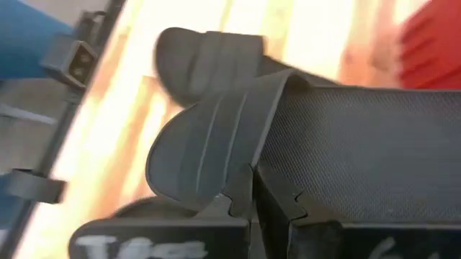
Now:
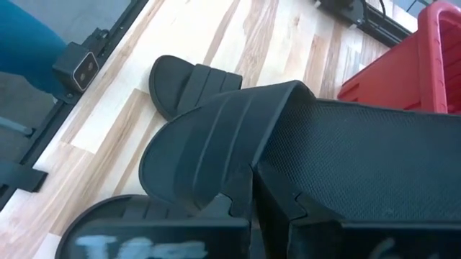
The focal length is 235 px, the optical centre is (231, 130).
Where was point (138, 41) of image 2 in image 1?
[138, 17]
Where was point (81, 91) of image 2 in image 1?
[82, 87]
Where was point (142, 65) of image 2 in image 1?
[145, 46]
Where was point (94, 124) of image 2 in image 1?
[104, 122]
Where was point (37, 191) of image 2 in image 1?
[59, 201]
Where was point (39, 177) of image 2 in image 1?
[57, 187]
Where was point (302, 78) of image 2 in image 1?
[346, 24]
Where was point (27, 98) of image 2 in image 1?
hidden
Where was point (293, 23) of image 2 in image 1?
out of view
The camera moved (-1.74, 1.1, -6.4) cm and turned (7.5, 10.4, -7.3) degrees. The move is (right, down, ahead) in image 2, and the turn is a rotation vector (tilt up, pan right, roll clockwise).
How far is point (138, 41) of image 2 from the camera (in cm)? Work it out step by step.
Match in image 1: (138, 17)
Lens distortion: small
Corrected for the turn = (138, 17) rotated by (-7.5, -10.4, 7.3) degrees = (106, 31)
Shift in x = 106 − 138 = -32 px
Pixels from centre = 106 − 231 = -125 px
Depth = (focal length × move right − pixels from centre × move ahead) ÷ shift = (235 × (-1.74) − (-125) × (-6.4)) ÷ (-32) = (-408.9 − 800) ÷ (-32) = -1208.9 ÷ (-32) = 37.8 cm
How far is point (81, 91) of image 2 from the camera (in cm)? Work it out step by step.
Match in image 1: (82, 87)
Lens distortion: small
Corrected for the turn = (82, 87) rotated by (-7.5, -10.4, 7.3) degrees = (24, 91)
Shift in x = 24 − 81 = -57 px
Pixels from centre = 24 − 231 = -207 px
Depth = (focal length × move right − pixels from centre × move ahead) ÷ shift = (235 × (-1.74) − (-207) × (-6.4)) ÷ (-57) = (-408.9 − 1324.8) ÷ (-57) = -1733.7 ÷ (-57) = 30.4 cm
